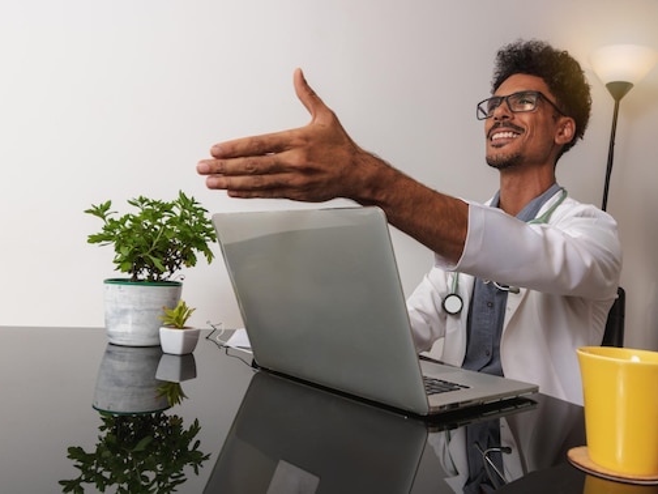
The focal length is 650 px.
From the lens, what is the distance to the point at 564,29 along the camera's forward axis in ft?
7.83

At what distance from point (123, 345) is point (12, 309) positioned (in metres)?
0.61

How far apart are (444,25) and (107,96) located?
3.64 ft

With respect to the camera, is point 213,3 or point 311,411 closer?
point 311,411

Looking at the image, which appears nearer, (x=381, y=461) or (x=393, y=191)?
(x=381, y=461)

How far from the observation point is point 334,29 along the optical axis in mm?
1925

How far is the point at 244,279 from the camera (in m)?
0.84

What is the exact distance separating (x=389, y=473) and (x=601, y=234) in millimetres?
931

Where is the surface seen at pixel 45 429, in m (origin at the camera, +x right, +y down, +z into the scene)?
(-0.24, 0.15, 0.55)

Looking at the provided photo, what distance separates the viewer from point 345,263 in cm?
66

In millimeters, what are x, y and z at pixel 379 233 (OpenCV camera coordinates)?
(47, -13, 610)

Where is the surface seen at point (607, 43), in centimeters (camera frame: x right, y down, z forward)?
(106, -77, 248)

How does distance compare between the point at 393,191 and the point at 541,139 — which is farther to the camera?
the point at 541,139

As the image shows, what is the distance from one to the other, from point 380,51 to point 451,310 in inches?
36.8

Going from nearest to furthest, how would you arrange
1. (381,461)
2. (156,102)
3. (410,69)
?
(381,461) < (156,102) < (410,69)

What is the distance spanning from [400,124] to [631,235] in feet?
3.68

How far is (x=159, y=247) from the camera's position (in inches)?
45.4

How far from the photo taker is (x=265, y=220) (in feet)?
2.45

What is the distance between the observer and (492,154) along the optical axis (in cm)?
172

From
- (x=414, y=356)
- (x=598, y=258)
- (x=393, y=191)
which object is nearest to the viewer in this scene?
(x=414, y=356)

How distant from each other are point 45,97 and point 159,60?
296 mm

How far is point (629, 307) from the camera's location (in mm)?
2542

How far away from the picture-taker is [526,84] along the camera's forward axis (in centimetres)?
178
